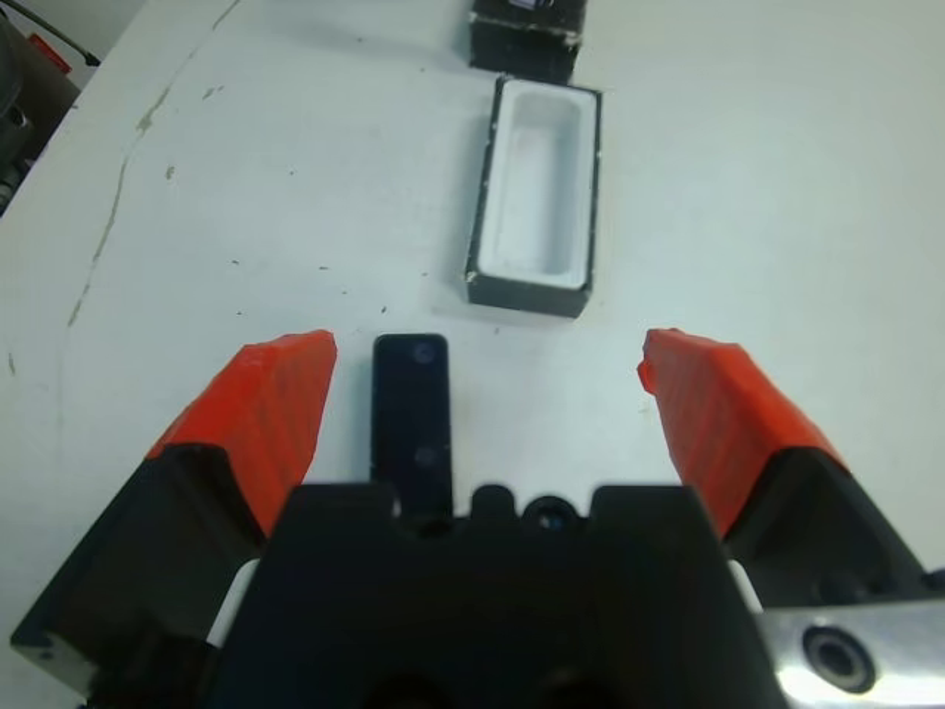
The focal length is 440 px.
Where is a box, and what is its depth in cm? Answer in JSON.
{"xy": [483, 191], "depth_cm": 18.0}
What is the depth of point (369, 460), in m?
0.148
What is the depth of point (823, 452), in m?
0.069
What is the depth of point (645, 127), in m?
0.226
